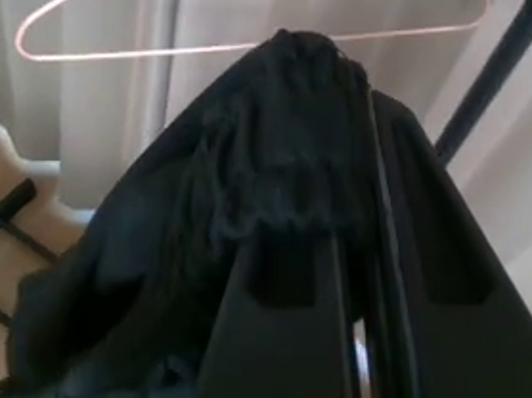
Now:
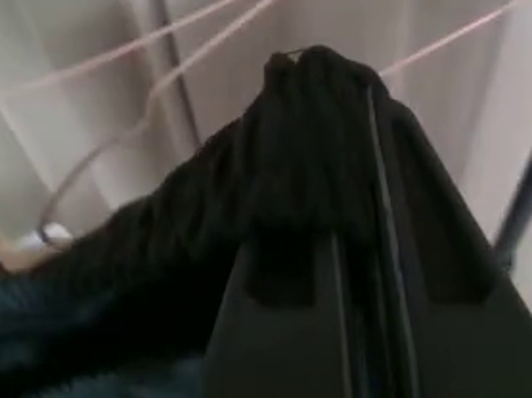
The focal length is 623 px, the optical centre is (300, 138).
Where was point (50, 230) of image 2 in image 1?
out of view
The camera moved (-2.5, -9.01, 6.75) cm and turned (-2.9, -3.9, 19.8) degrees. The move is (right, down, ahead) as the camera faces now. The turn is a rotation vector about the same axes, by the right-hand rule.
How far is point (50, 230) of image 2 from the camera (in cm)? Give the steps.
Same point in image 1: out of view, so can't triangulate
Depth ~ 138.8 cm
